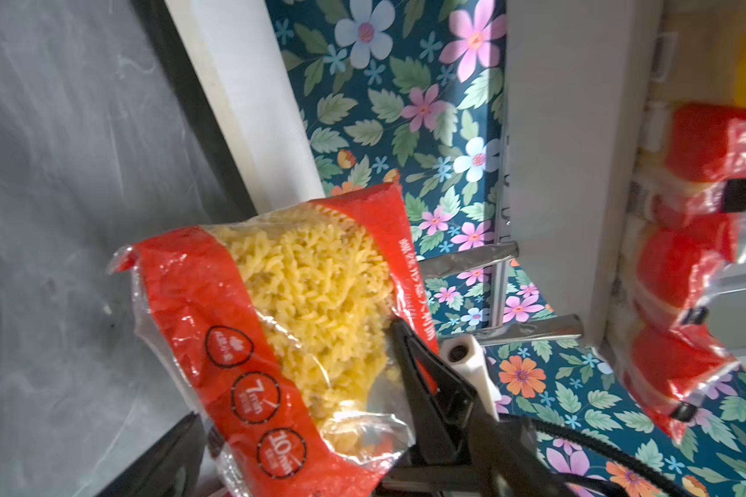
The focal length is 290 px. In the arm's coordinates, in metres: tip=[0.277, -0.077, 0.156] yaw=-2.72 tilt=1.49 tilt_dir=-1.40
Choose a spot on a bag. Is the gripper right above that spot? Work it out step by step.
Bag: at (271, 298)
Spot straight below the gripper: (9, 478)
Gap right in the picture ≈ -0.005 m, ignoring height (the point only appears right of the landing spot because of the viewpoint)
Gap up in the picture ≈ 0.059 m
Picture right, in the arm's axes = (cos(yaw), sin(yaw)) = (cos(-2.72), sin(-2.72)) = (-0.912, -0.409)
Picture up, in the arm's axes = (-sin(yaw), cos(yaw)) = (0.409, -0.912)
Move = gap right × picture right + gap up × picture up = -0.005 × (-0.912, -0.409) + 0.059 × (0.409, -0.912) = (0.029, -0.052) m
Goal = tip + move = (0.277, -0.077) + (0.029, -0.052) = (0.306, -0.129) m
Length of the move = √(0.029² + (-0.052)²) = 0.060 m
Lined up (within 0.02 m)? 0.060 ≥ 0.02, so no
